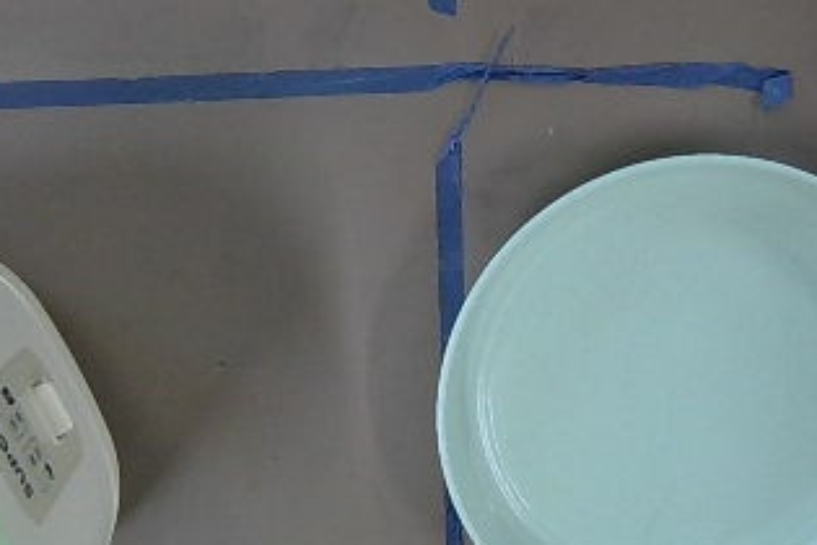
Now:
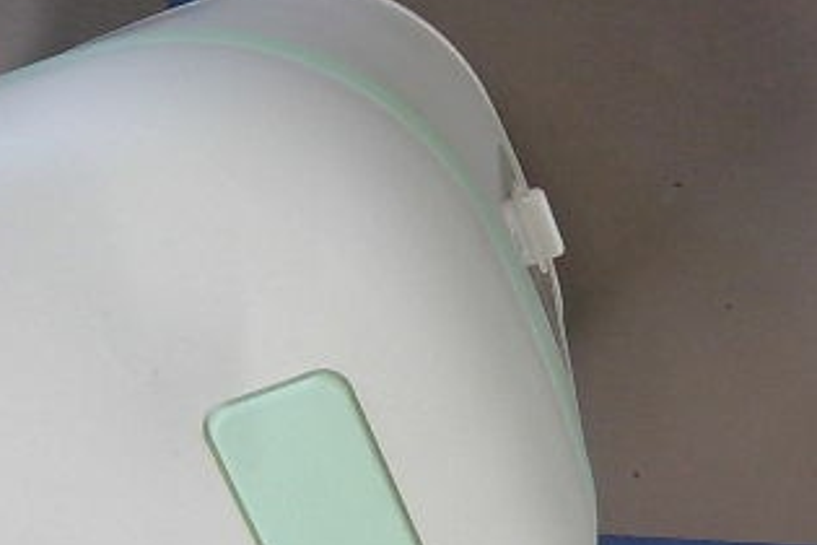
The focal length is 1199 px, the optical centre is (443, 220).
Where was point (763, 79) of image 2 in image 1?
[272, 278]
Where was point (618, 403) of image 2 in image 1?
[198, 543]
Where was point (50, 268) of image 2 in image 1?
out of view
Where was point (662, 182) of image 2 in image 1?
[207, 363]
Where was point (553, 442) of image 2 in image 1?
out of view
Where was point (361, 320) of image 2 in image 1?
out of view
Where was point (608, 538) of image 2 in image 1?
out of view
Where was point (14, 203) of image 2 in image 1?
out of view
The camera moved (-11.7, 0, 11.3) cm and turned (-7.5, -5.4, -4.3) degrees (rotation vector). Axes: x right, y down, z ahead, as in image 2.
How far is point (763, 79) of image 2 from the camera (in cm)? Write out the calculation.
In image 1: (272, 278)
Lens distortion: small
With the camera's turn undone = (272, 278) rotated by (7.5, 5.4, 4.3) degrees = (388, 112)
Parallax in x = 388 − 763 = -375 px
Pixels from centre = 388 − 443 = -55 px
Depth = (focal length × move right − pixels from centre × move ahead) / parallax = (1199 × (-11.7) − (-55) × 11.3) / (-375) = (-14028.3 − (-621.5)) / (-375) = -13406.8 / (-375) = 35.8 cm
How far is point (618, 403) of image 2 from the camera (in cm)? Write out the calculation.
In image 1: (198, 543)
Lens distortion: small
With the camera's turn undone = (198, 543) rotated by (7.5, 5.4, 4.3) degrees = (302, 362)
Parallax in x = 302 − 618 = -316 px
Pixels from centre = 302 − 443 = -141 px
Depth = (focal length × move right − pixels from centre × move ahead) / parallax = (1199 × (-11.7) − (-141) × 11.3) / (-316) = (-14028.3 − (-1593.3)) / (-316) = -12435 / (-316) = 39.4 cm
